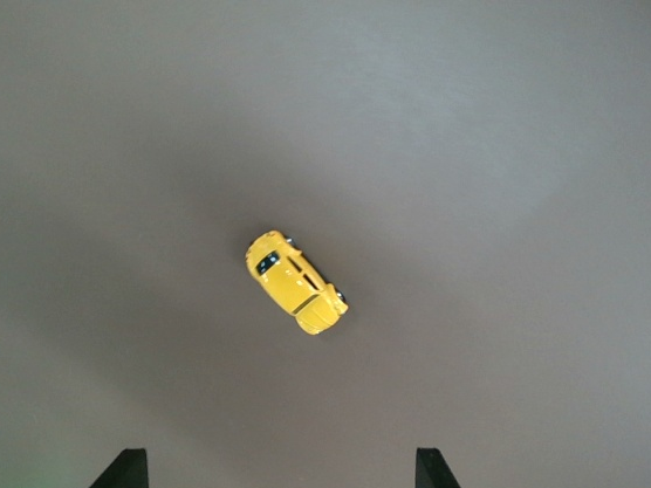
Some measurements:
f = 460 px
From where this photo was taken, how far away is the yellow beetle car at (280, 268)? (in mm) 399 mm.
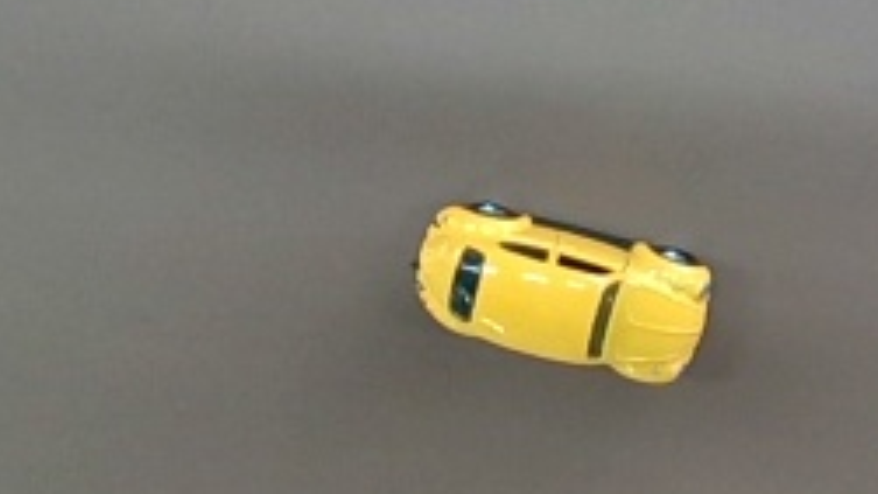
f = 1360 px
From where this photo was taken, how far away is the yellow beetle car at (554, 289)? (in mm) 474 mm.
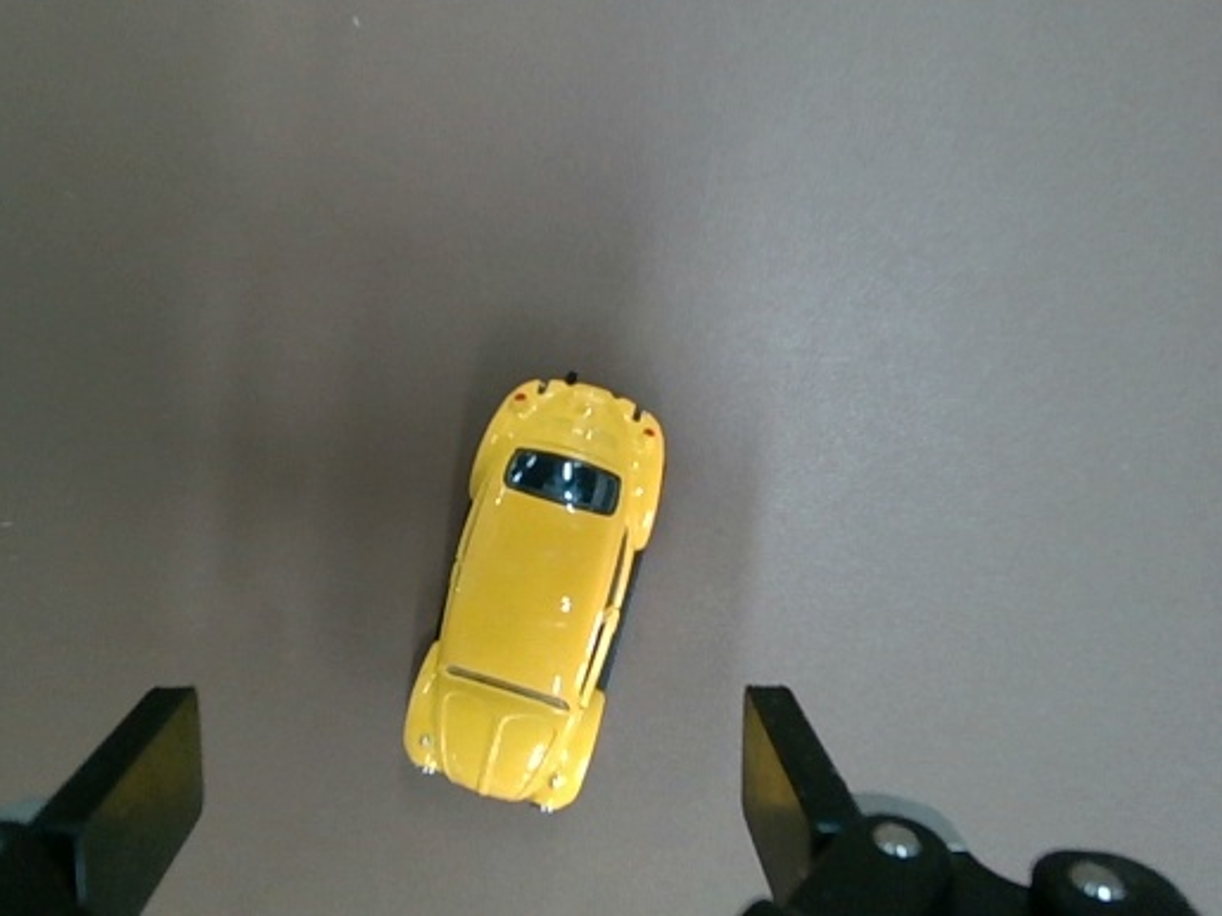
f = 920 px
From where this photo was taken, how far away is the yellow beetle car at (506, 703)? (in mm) 218 mm.
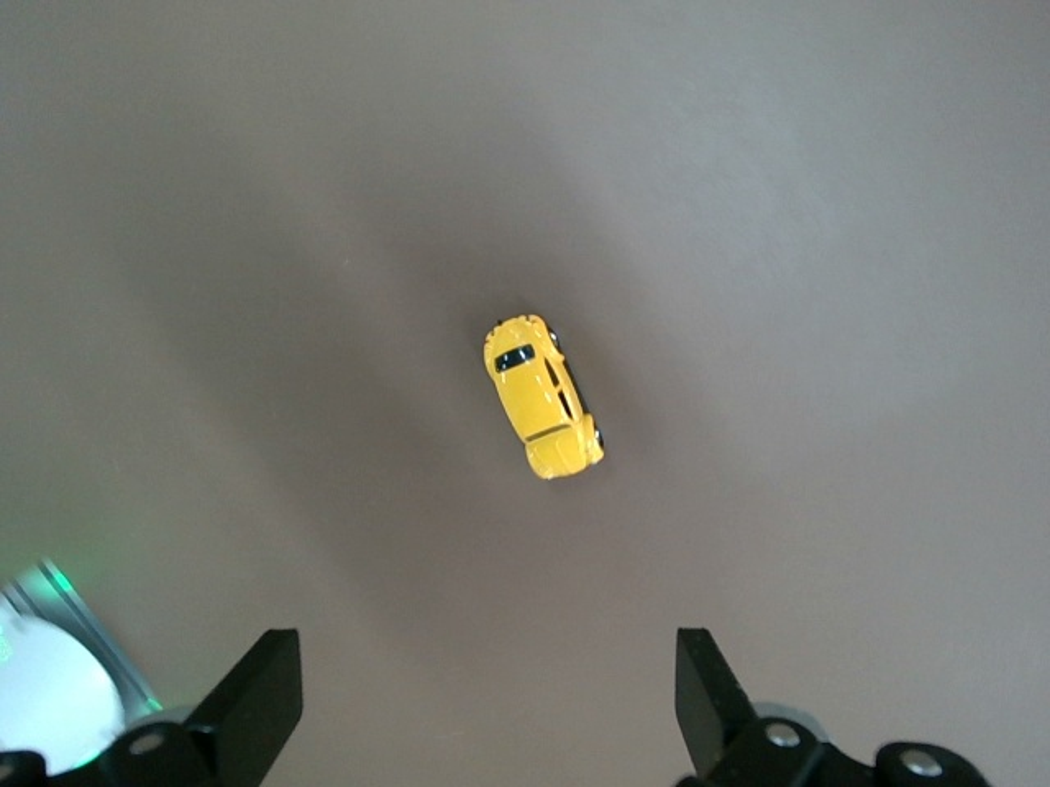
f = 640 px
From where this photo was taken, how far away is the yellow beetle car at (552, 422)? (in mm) 385 mm.
